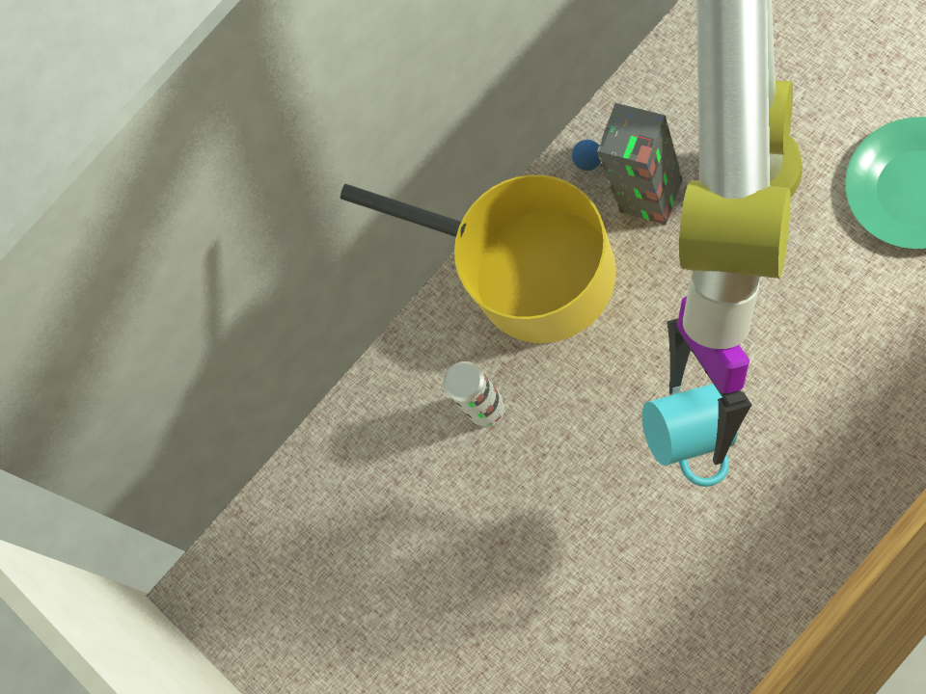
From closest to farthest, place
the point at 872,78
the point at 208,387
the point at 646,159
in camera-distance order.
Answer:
the point at 646,159 → the point at 872,78 → the point at 208,387

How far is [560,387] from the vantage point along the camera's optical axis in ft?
7.04

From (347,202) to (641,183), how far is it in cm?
65.1

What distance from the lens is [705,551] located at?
2036 millimetres

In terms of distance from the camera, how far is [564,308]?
2056 millimetres

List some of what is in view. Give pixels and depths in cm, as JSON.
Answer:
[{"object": "can", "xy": [474, 393], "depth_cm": 202.9}, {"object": "pot", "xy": [524, 253], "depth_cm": 220.9}]

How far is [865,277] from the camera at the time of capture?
6.864 ft

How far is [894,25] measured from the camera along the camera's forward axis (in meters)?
2.19

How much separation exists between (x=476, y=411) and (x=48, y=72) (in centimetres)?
175.4

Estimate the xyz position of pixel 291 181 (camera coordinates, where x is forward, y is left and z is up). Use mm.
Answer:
(2395, 255, 246)

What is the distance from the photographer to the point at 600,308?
84.52 inches

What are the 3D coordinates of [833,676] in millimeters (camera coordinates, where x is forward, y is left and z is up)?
(1830, -422, -374)

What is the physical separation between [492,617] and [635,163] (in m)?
0.61

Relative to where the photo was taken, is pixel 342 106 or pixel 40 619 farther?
pixel 342 106

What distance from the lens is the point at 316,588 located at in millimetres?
2142

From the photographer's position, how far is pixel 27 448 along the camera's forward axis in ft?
7.59

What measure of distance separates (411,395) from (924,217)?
0.72m

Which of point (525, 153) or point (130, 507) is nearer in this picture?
point (130, 507)
